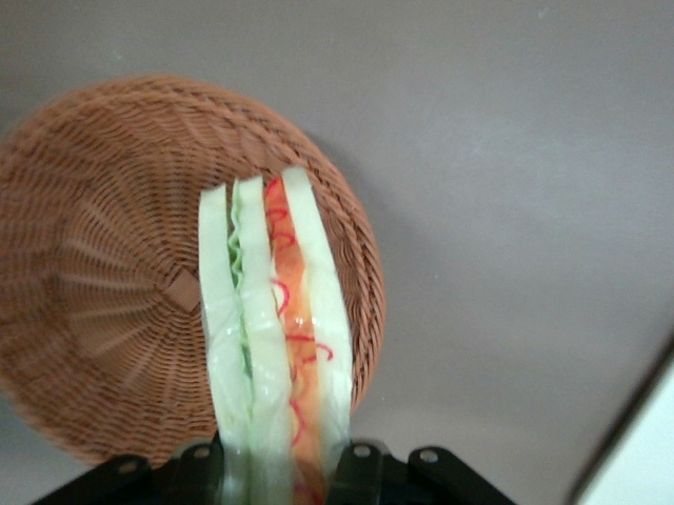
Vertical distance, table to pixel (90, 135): 3.2 cm
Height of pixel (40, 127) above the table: 4.6 cm
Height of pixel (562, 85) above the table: 0.0 cm
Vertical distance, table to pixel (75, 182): 1.6 cm
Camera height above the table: 30.7 cm
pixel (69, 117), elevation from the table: 4.5 cm
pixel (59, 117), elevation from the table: 4.6 cm
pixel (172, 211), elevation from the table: 1.6 cm
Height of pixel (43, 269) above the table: 1.8 cm
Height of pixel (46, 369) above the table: 3.4 cm
